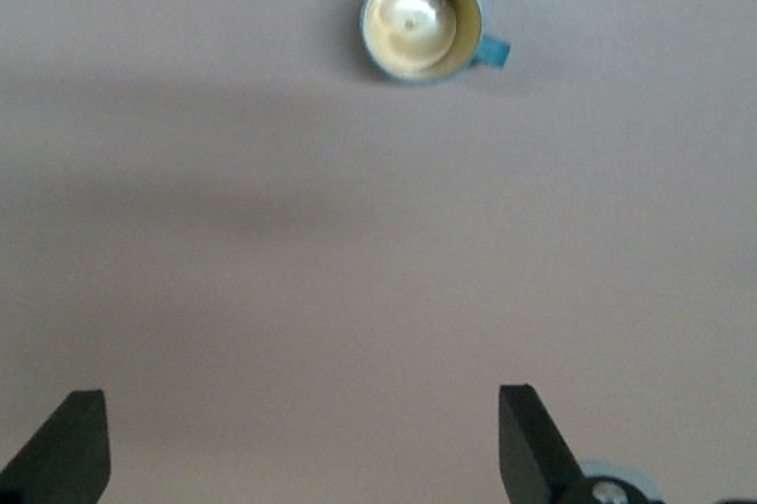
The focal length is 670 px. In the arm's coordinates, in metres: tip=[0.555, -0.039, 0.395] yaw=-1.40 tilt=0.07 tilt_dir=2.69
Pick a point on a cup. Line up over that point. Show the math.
Cup: pixel (424, 35)
Spot straight below the gripper: (352, 142)
Gap right in the image ≈ 0.058 m
Gap up in the image ≈ 0.087 m
Image right, in the arm's axes = (cos(yaw), sin(yaw)) = (cos(-1.40), sin(-1.40)) = (0.170, -0.985)
Image up, in the arm's axes = (-sin(yaw), cos(yaw)) = (0.985, 0.170)
Move = gap right · image right + gap up · image up = 0.058 · (0.170, -0.985) + 0.087 · (0.985, 0.170) = (0.096, -0.042) m
Goal = tip + move = (0.555, -0.039) + (0.096, -0.042) = (0.651, -0.081) m
Length of the move = √(0.096² + (-0.042)²) = 0.105 m
Already lined up (within 0.02 m)? 0.105 ≥ 0.02, so no
